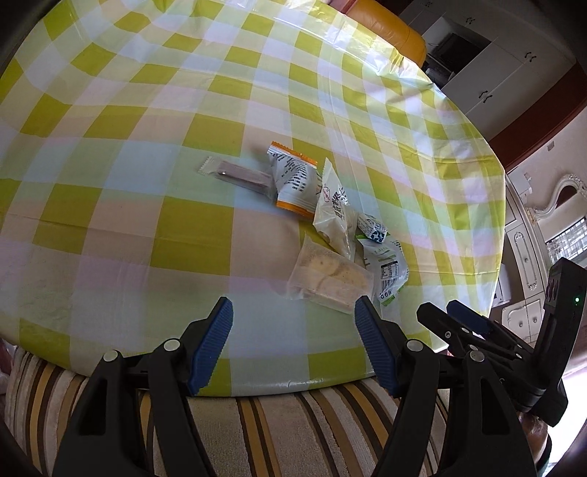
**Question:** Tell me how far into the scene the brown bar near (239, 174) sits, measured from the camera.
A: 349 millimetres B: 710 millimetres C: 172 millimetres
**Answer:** C

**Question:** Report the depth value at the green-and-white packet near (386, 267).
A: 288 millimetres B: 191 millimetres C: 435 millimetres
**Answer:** B

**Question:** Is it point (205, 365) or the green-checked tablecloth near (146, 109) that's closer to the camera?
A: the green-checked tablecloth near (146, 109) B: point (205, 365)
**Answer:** B

